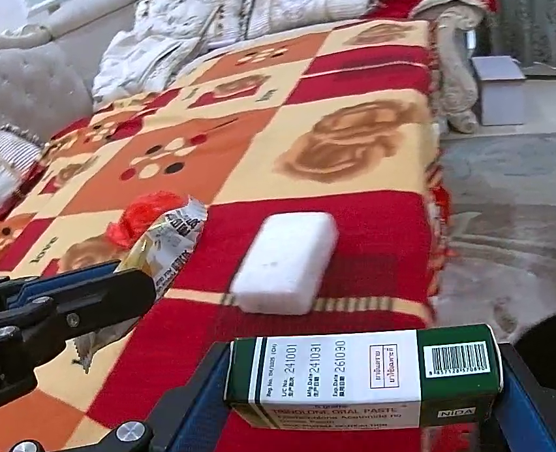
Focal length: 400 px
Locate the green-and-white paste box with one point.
(364, 373)
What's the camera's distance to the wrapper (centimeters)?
16.1 cm or so.
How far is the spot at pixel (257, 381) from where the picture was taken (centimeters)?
The depth is 10.2 cm.
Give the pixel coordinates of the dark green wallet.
I don't see a dark green wallet.
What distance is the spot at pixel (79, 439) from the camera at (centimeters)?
It's about 25.0 cm away.
